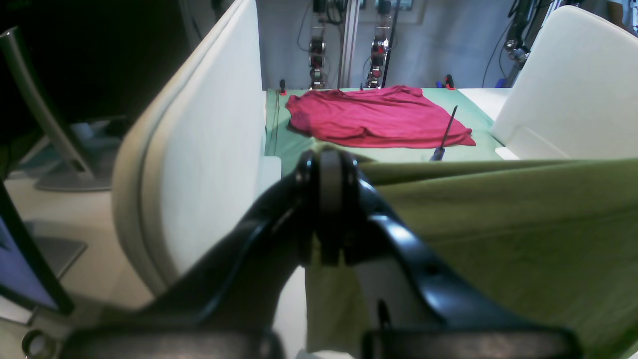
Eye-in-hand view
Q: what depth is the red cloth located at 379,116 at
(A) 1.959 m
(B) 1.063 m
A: B
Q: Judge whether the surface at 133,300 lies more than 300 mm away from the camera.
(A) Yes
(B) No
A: A
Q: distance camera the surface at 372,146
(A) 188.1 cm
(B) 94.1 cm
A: B
